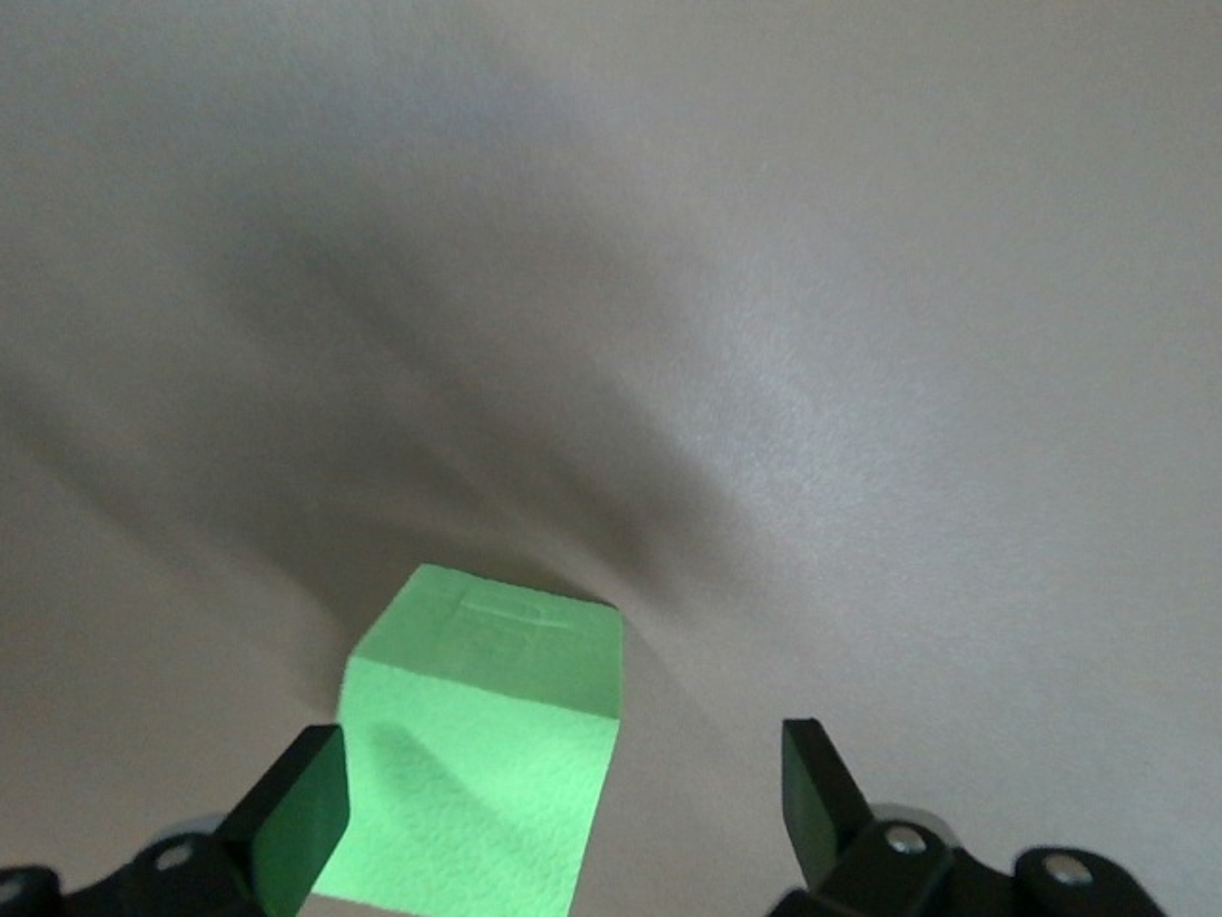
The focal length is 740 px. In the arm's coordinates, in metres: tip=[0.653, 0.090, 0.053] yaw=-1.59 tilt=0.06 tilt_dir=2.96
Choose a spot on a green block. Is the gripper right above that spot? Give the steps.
Green block: at (478, 755)
Where the gripper would land: (566, 730)
Gap right in the picture ~ -0.019 m
Gap up in the picture ~ -0.001 m
Picture right, in the arm's axes = (cos(yaw), sin(yaw)) = (cos(-1.59), sin(-1.59)) = (-0.019, -1.000)
Picture up, in the arm's axes = (-sin(yaw), cos(yaw)) = (1.000, -0.019)
Move = gap right * picture right + gap up * picture up = -0.019 * (-0.019, -1.000) + (-0.001) * (1.000, -0.019) = (-0.001, 0.019) m
Goal = tip + move = (0.653, 0.090) + (-0.001, 0.019) = (0.652, 0.109) m
Distance to move = sqrt((-0.001)**2 + 0.019**2) = 0.019 m
Lined up (within 0.02 m)? 0.019 < 0.02, so yes
